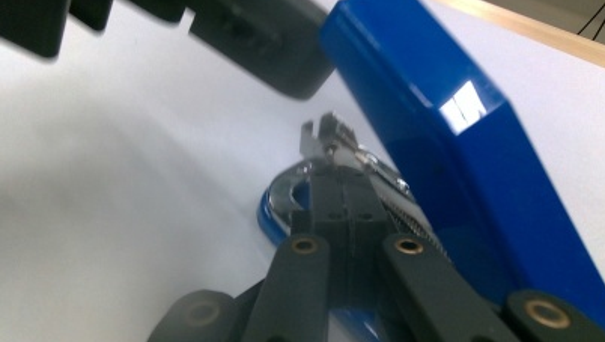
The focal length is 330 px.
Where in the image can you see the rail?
(402, 204)

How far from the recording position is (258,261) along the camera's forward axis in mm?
125

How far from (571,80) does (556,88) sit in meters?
0.018

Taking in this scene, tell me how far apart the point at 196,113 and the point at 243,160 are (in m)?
0.047

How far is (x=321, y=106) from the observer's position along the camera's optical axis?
7.49 inches

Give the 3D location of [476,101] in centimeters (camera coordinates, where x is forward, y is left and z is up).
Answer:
(7.6, -4.1, 1.6)

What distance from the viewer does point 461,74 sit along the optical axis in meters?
0.077

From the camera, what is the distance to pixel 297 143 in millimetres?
170

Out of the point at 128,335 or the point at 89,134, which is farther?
the point at 89,134

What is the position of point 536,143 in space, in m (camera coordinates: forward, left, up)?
(0.173, -0.126, 0.015)

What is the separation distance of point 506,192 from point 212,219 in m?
0.107

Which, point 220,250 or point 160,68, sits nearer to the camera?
point 220,250

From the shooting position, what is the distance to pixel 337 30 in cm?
7.9

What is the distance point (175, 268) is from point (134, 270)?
1.5cm

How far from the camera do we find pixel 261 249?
129 mm

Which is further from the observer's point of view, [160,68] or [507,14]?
[507,14]

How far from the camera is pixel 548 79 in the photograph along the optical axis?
0.216 meters

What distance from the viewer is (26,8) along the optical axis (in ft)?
0.254
